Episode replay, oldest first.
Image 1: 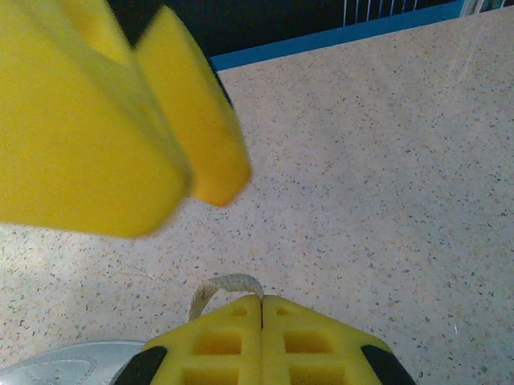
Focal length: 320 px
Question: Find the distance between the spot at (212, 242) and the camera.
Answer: 28.0 centimetres

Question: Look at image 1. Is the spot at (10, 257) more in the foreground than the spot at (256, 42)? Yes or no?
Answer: yes

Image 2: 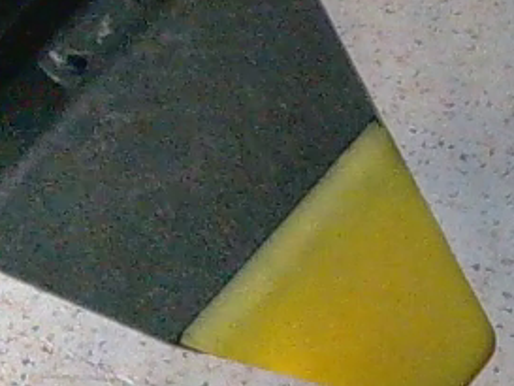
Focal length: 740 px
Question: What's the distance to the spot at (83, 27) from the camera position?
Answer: 9.9 centimetres

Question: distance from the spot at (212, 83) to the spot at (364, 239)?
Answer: 2.6 centimetres

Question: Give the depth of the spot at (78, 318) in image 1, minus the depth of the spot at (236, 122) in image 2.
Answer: 16.8 centimetres

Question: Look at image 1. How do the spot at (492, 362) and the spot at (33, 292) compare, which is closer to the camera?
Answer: the spot at (492, 362)

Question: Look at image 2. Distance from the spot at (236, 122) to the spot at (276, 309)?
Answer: 2.2 centimetres

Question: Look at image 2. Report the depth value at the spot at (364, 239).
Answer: 8.7 centimetres

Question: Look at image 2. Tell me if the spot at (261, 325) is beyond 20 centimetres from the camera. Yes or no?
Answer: no

